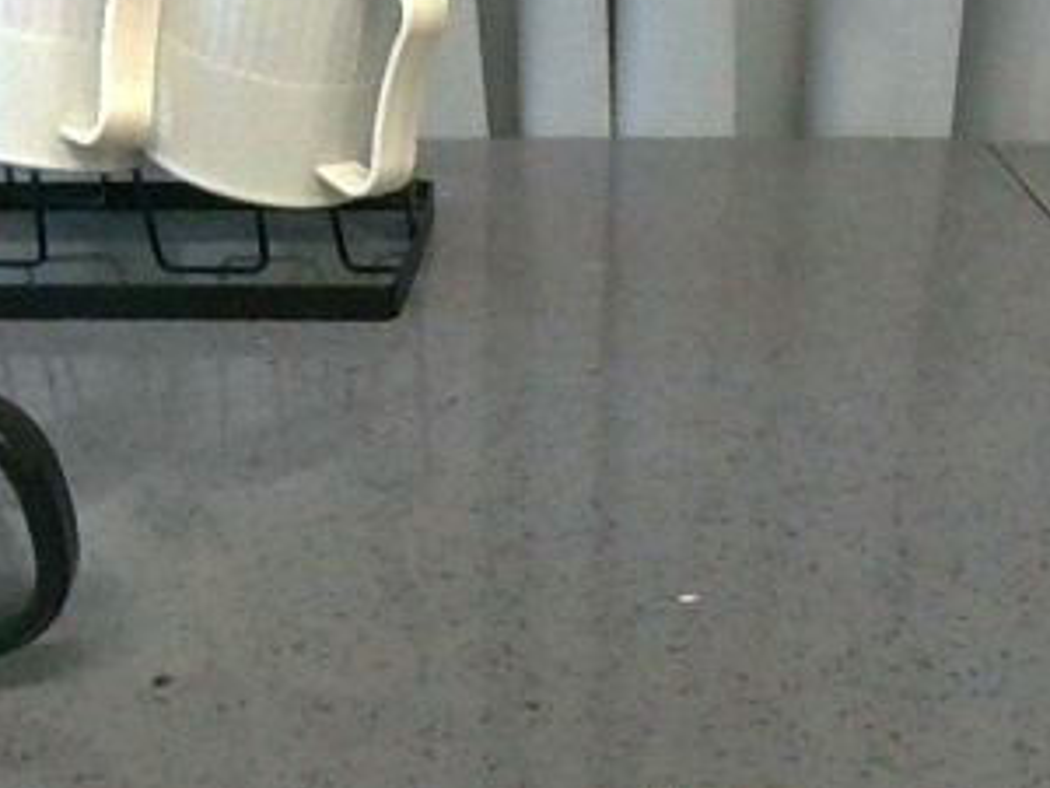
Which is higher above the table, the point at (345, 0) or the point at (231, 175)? point at (345, 0)
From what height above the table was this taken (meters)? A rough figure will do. 0.19
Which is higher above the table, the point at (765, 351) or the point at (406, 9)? point at (406, 9)
